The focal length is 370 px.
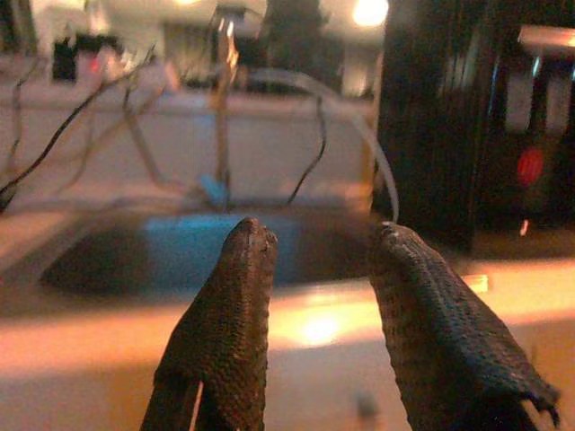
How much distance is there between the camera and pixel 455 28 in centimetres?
48.2

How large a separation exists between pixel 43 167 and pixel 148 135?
0.194 m

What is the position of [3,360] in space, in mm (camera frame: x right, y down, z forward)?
(-181, 93, 228)

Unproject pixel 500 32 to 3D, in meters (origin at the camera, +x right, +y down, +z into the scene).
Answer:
(0.259, -0.222, 0.443)

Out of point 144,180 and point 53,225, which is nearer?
point 53,225

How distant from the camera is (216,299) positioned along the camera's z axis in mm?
68

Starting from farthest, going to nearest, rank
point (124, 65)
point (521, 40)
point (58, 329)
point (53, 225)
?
point (124, 65) → point (53, 225) → point (521, 40) → point (58, 329)

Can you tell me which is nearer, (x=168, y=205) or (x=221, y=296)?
(x=221, y=296)

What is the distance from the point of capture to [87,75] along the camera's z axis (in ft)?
2.098

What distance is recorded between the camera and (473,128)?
469 millimetres

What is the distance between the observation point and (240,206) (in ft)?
2.445

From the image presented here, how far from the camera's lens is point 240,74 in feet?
2.314

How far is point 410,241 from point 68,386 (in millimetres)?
257

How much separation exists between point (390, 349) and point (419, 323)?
1.7 cm

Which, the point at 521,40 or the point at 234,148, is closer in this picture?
the point at 521,40

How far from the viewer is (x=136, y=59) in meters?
0.653

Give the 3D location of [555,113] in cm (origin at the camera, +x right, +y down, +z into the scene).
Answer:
(37.7, -14.2, 51.1)

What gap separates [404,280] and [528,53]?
20.67 inches

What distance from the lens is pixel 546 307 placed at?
364mm

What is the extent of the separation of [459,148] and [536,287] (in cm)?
19.5

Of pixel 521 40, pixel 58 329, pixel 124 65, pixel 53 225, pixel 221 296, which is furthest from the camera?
pixel 124 65

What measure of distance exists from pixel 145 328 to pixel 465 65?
0.484m

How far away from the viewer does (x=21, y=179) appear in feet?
2.142
